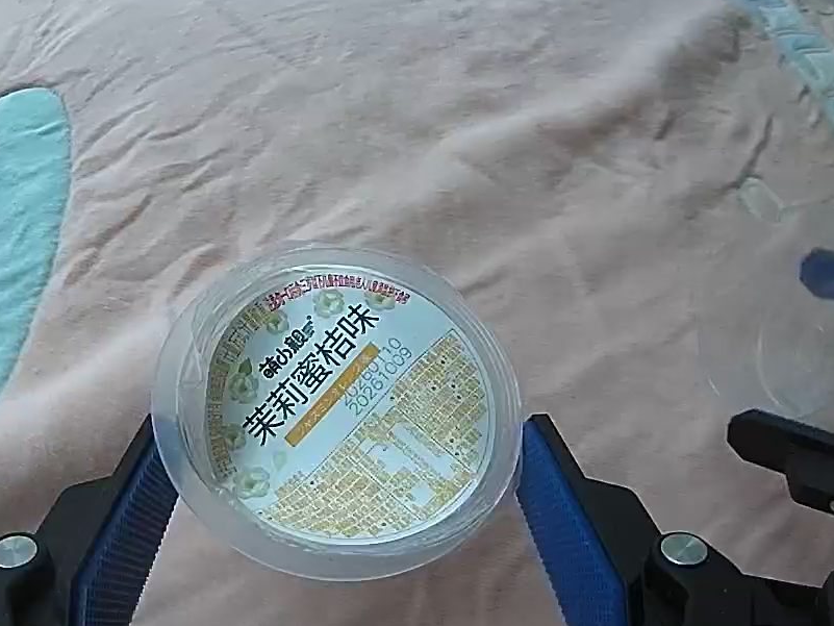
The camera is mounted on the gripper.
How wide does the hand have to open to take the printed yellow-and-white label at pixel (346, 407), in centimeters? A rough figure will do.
5cm

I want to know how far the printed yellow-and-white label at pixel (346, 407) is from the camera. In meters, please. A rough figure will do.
0.12m

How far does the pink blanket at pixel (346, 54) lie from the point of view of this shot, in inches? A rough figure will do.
9in

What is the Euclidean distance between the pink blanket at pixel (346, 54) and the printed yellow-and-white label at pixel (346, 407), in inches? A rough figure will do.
6in

